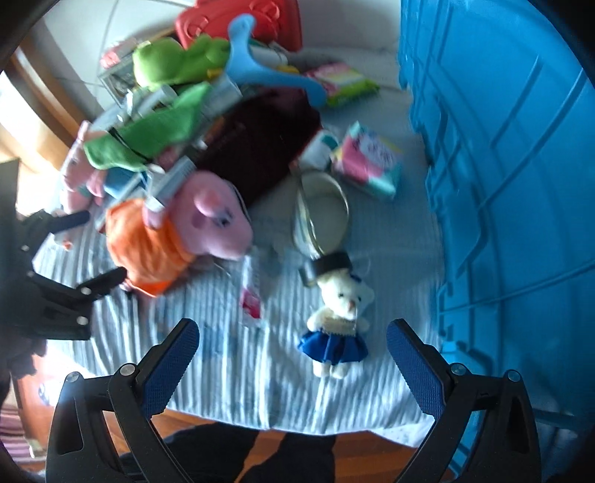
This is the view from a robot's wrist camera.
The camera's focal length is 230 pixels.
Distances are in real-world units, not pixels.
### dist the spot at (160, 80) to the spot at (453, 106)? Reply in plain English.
41.2 cm

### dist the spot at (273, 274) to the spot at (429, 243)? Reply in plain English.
19.6 cm

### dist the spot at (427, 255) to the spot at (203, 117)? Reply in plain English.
33.7 cm

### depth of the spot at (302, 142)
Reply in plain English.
Estimated at 30.5 cm.

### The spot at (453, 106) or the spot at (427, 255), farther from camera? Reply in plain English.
The more distant is the spot at (427, 255).

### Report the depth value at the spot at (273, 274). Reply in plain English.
Estimated at 27.3 cm.

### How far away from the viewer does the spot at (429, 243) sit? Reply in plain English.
Roughly 24.4 cm.

